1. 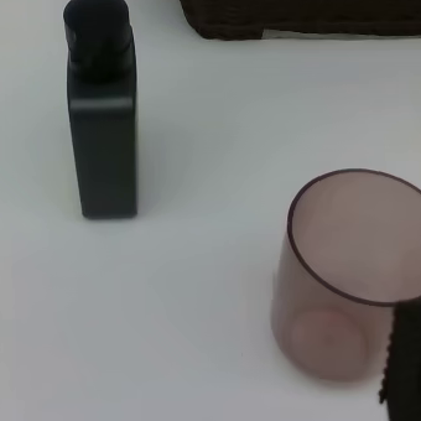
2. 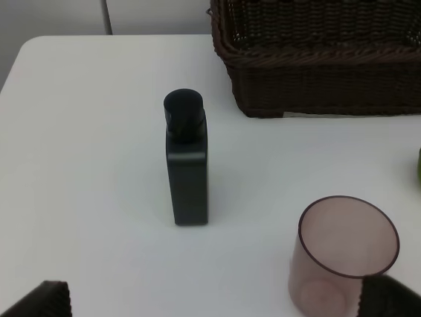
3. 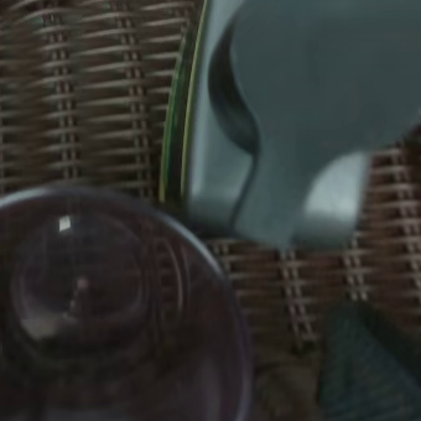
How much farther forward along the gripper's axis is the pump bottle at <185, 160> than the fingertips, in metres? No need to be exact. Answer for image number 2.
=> Around 0.23 metres.
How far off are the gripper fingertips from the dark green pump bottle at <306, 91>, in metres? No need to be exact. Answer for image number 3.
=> Around 0.05 metres.
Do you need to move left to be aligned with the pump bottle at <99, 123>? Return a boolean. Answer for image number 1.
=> True
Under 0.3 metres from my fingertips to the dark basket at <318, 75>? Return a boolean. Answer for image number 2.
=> False
